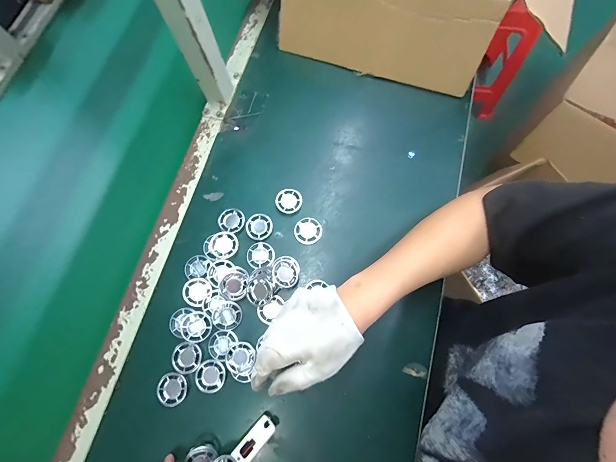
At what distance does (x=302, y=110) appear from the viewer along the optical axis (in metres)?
0.512

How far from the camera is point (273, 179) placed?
48.5 centimetres

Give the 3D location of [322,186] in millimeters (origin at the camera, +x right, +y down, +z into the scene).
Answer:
(23, -72, 475)

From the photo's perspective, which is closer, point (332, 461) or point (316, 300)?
point (316, 300)

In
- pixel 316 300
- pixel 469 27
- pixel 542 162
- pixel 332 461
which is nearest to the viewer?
pixel 316 300

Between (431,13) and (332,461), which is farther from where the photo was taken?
(431,13)

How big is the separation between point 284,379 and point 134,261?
324 millimetres

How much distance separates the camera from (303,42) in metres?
0.523

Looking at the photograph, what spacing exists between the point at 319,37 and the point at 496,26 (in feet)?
0.869

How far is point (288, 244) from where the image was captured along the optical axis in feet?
1.450

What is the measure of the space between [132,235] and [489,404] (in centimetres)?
52.4

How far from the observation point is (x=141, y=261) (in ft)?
1.481

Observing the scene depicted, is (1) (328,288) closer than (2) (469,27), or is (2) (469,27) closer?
(1) (328,288)

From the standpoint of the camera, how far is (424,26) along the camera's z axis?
0.447 meters

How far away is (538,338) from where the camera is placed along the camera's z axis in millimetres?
259

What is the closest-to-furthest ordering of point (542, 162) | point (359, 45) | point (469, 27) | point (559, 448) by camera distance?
point (559, 448)
point (469, 27)
point (359, 45)
point (542, 162)

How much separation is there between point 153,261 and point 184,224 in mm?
71

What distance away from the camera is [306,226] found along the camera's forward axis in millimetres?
440

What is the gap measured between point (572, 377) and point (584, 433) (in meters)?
0.039

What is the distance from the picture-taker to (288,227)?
0.453 m

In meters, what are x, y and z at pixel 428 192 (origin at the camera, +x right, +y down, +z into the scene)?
(0.189, -0.060, 0.466)

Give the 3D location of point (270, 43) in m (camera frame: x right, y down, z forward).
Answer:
(-0.069, -0.348, 0.552)

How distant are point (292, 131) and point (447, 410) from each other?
1.451ft
